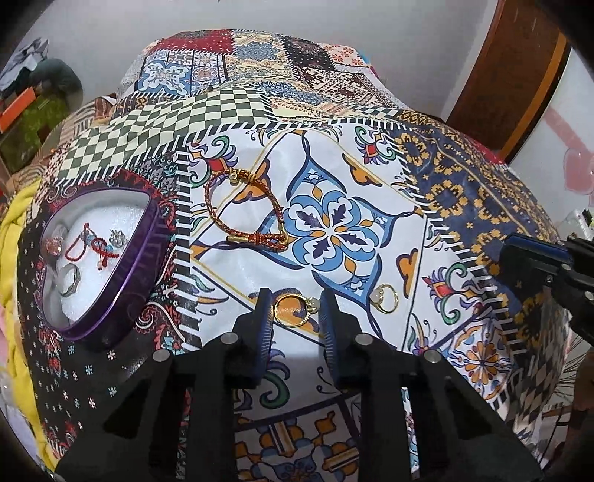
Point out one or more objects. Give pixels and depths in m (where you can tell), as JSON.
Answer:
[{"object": "silver ring", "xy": [70, 281]}, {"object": "bedspread", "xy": [463, 208], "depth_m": 0.167}, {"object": "braided red-and-gold bracelet", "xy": [241, 208]}, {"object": "purple heart-shaped tin", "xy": [122, 297], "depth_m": 0.086}, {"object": "gold ring", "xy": [293, 310]}]

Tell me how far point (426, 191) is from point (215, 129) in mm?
202

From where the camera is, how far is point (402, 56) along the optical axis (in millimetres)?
1160

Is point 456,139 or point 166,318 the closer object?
point 166,318

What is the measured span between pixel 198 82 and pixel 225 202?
1.432 ft

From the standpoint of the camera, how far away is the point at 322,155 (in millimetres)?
174

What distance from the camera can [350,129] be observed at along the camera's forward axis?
193 mm

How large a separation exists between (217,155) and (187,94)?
0.35m

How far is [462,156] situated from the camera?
0.18m

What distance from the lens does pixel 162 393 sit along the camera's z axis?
46mm

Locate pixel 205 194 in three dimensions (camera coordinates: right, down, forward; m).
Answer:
(-0.066, -0.033, 0.154)

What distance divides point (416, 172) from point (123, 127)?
12.55 inches

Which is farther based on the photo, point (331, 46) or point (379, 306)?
point (331, 46)

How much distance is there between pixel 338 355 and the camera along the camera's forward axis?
0.07 metres

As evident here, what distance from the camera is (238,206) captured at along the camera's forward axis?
0.15 meters

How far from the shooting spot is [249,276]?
128 mm

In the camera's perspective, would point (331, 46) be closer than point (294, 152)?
No

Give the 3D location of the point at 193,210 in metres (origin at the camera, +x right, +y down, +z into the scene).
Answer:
(-0.072, -0.020, 0.146)
